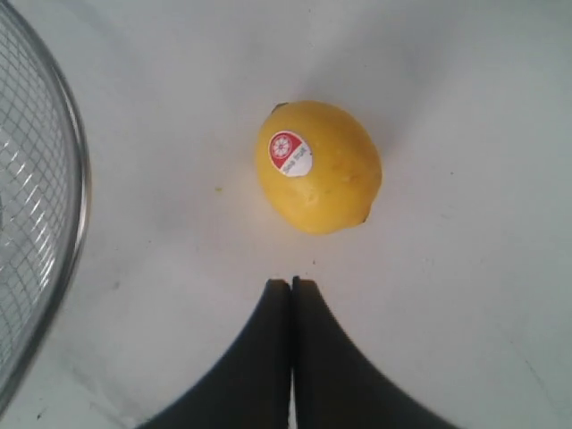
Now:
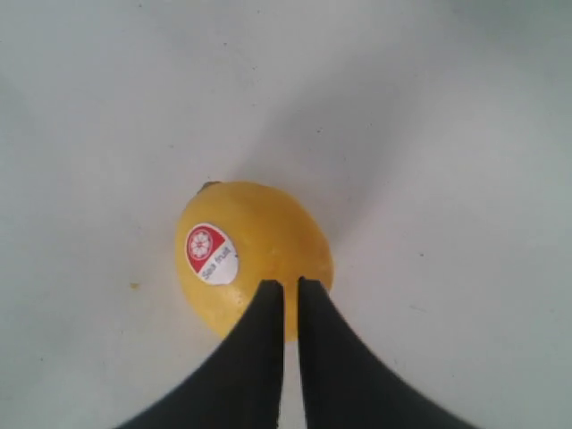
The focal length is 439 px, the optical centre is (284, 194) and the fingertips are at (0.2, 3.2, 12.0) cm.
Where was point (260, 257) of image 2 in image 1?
[328, 155]
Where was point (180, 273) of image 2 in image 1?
[262, 173]
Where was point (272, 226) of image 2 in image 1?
[337, 133]
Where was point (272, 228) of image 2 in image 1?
[338, 134]
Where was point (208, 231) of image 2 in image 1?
[288, 136]
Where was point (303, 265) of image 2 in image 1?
[360, 166]
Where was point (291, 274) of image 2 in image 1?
[352, 171]
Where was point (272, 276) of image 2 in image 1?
[337, 170]
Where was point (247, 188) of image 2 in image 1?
[316, 104]
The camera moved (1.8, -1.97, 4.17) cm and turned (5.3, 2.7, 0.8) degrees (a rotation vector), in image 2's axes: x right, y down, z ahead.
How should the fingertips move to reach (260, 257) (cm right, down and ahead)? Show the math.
In image 1: (328, 155)
Lens distortion: small
Without the rotation = (328, 155) rotated by (-5.3, -2.7, -0.8) degrees = (307, 195)
Parallax in y = 195 - 257 = -62 px
Pixels from centre = 195 - 194 = 1 px
Depth = (focal length · move down - pixels from centre · move ahead) / parallax = (439 · (-1.97) - 1 · 4.17) / (-62) = (-864.83 - 4.17) / (-62) = -869 / (-62) = 14.0 cm
Right of the camera = (x - centre x) · depth / focal length = (260 - 284) · 14.0 / 439 = -0.8 cm
Down from the camera = (y - centre y) · depth / focal length = (257 - 194) · 14.0 / 439 = 2.0 cm
Offset = (right, down, depth) - fingertips = (-0.8, 2.0, 14.0) - (0.2, 3.2, 12.0) = (-1.0, -1.2, 2.0) cm
Between the fingers? no
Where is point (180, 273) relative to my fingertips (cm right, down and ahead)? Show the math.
In image 1: (262, 173)
Lens distortion: small
Without the rotation = (262, 173) rotated by (-5.3, -2.7, -0.8) degrees = (241, 214)
Parallax in x = 241 - 180 = 61 px
Pixels from centre = 241 - 284 = -43 px
Depth = (focal length · move right - pixels from centre · move ahead) / parallax = (439 · 1.8 - (-43) · 4.17) / 61 = (790.2 - (-179.31)) / 61 = 969.51 / 61 = 15.9 cm
Right of the camera = (x - centre x) · depth / focal length = (180 - 284) · 15.9 / 439 = -3.8 cm
Down from the camera = (y - centre y) · depth / focal length = (273 - 194) · 15.9 / 439 = 2.9 cm
Offset = (right, down, depth) - fingertips = (-3.8, 2.9, 15.9) - (0.2, 3.2, 12.0) = (-4.0, -0.3, 3.9) cm
Between the fingers? no
